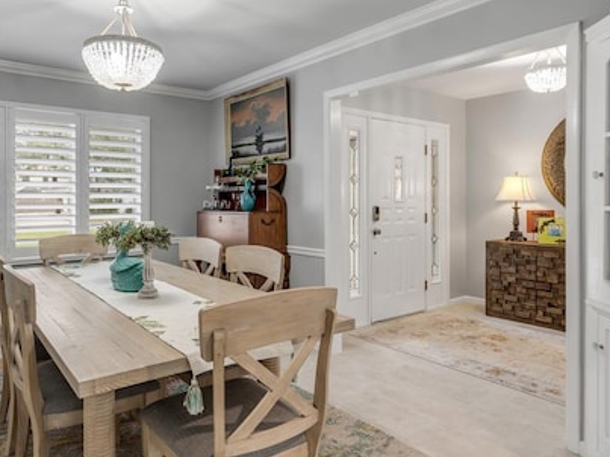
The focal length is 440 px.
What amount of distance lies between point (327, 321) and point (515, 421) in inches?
77.3

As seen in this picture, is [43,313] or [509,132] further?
[509,132]

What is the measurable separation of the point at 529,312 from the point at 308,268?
246cm

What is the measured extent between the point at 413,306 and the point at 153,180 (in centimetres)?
327

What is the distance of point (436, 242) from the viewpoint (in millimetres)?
5653

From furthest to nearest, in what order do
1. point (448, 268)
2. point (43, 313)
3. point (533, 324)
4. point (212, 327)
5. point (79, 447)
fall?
point (448, 268), point (533, 324), point (79, 447), point (43, 313), point (212, 327)

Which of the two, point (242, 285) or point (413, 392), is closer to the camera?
point (242, 285)

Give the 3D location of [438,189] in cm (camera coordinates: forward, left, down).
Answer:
(566, -158, -49)

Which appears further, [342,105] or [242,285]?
[342,105]

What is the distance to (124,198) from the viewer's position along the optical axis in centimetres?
446

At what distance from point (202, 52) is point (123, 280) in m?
2.26

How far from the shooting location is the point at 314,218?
398cm

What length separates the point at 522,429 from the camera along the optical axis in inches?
111

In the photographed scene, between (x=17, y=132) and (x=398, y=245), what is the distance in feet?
13.4

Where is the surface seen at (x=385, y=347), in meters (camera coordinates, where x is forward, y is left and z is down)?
(4.14, -0.68, 1.05)

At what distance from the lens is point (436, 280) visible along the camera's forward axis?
222 inches

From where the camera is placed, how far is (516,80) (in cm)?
500

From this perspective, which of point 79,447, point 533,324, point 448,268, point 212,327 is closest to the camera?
point 212,327

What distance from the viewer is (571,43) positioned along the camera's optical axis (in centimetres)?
247

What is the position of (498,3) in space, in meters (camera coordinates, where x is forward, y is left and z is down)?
(2.73, -1.12, -1.33)

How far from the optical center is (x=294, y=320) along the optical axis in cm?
143

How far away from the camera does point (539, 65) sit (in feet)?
14.4

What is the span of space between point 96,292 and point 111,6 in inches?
73.1
